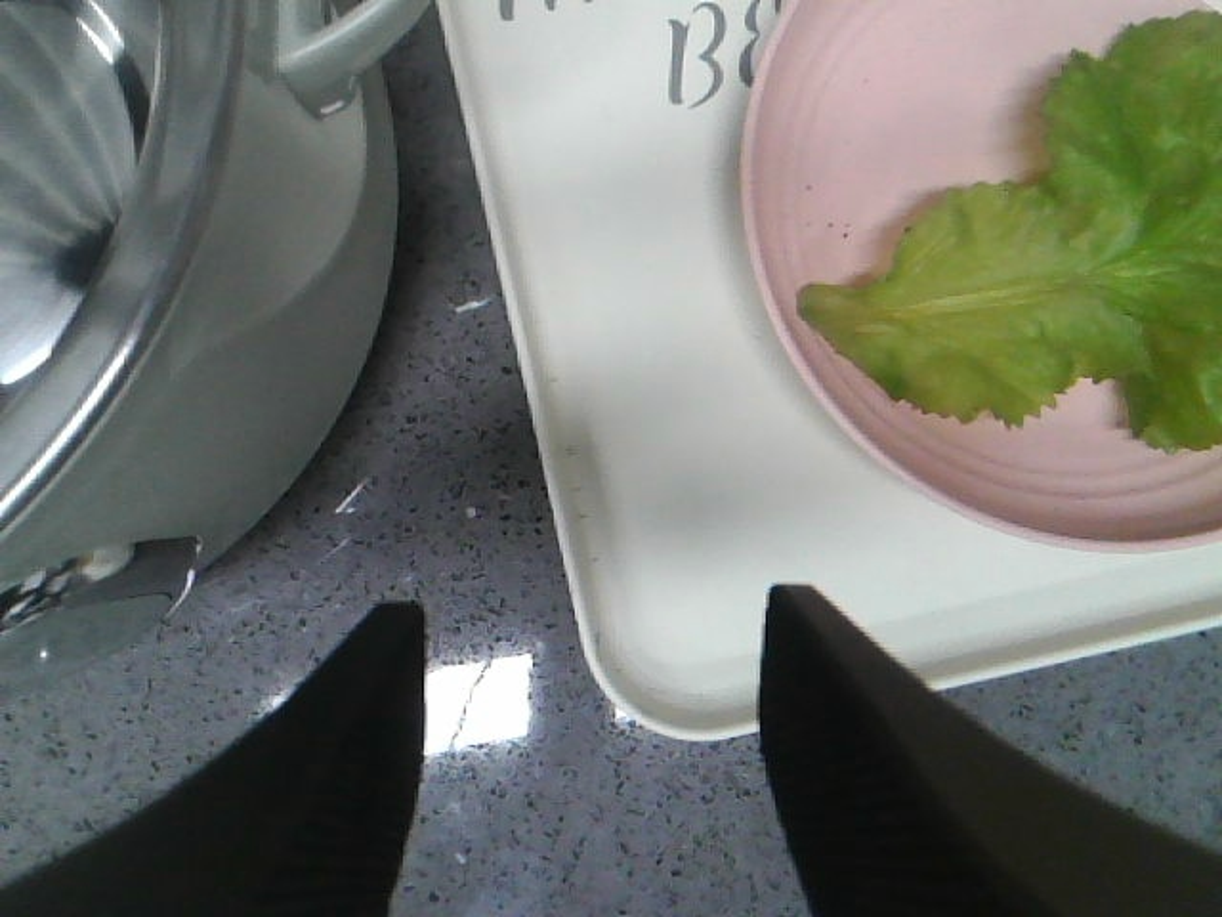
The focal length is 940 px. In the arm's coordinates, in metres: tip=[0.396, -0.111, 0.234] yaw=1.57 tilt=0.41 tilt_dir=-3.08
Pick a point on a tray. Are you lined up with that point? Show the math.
Tray: at (707, 486)
Going straight down, the gripper lands at: (585, 545)
Gap right in the picture ≈ 0.034 m
Gap up in the picture ≈ 0.017 m
Picture right, in the arm's axes = (cos(yaw), sin(yaw)) = (cos(1.57), sin(1.57)) = (0.001, 1.000)
Picture up, in the arm's axes = (-sin(yaw), cos(yaw)) = (-1.000, 0.001)
Move = gap right × picture right + gap up × picture up = 0.034 × (0.001, 1.000) + 0.017 × (-1.000, 0.001) = (-0.017, 0.034) m
Goal = tip + move = (0.396, -0.111) + (-0.017, 0.034) = (0.379, -0.077) m
Length of the move = √((-0.017)² + 0.034²) = 0.038 m
Lined up (within 0.02 m)? 0.038 ≥ 0.02, so no
